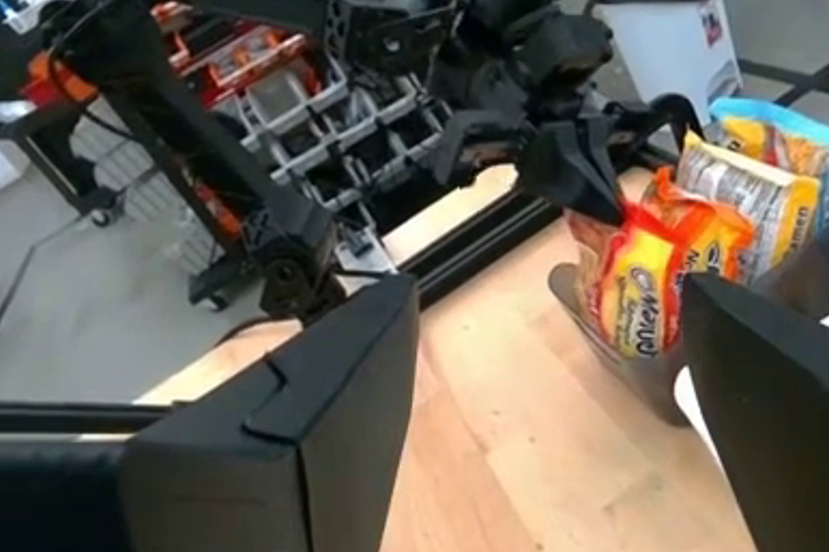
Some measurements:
Counting only the direction the gripper points, the packet at (x=761, y=129) is ahead of the jaw tips by 39 cm.
Relative to the end effector, the packet at (x=761, y=129) falls on the right.
